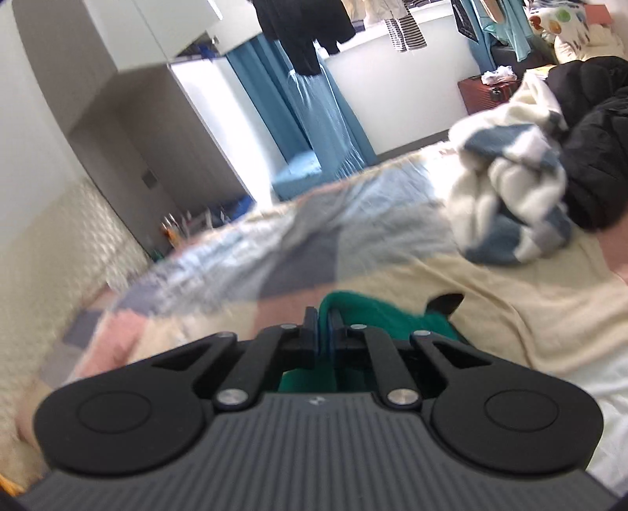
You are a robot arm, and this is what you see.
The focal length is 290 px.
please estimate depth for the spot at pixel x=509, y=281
About 32.1 centimeters
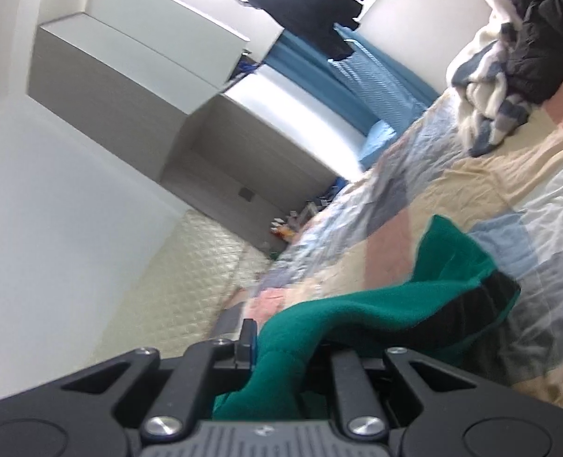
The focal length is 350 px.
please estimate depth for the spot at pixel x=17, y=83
About 151.1 centimeters
